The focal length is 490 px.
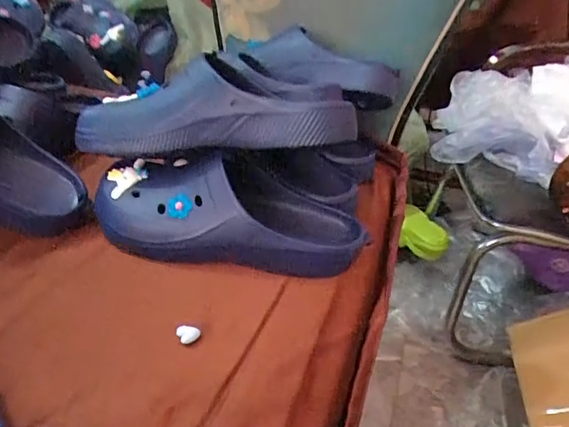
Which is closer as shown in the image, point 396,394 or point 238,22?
point 238,22

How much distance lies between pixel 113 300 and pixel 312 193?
245 millimetres

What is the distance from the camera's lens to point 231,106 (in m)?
0.460

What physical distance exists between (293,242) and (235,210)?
66 millimetres

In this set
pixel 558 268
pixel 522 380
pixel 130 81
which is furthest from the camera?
pixel 558 268

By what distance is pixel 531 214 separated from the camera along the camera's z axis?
0.986 meters

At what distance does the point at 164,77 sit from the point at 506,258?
1.094 m

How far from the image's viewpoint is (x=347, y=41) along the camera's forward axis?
2.773 feet

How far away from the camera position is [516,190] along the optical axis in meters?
1.011

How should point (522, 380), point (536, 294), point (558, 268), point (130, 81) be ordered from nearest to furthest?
point (522, 380), point (130, 81), point (536, 294), point (558, 268)

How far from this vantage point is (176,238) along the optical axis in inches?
19.35

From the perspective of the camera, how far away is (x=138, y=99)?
0.510m

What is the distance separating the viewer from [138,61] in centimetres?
115.0

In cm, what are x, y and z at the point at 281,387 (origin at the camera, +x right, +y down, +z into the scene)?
(-0.2, 14.1, 39.7)

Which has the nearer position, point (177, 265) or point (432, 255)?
point (177, 265)

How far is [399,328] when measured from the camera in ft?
4.144

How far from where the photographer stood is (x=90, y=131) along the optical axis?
0.516 meters

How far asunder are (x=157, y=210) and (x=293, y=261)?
0.148 meters

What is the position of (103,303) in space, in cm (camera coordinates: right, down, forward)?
(-16.8, 8.3, 45.5)

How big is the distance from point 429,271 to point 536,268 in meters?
0.339

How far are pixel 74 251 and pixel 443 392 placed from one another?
94.5 centimetres

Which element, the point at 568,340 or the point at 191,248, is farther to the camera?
the point at 568,340

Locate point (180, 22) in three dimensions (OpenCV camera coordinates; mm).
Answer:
(-275, -503, 1292)
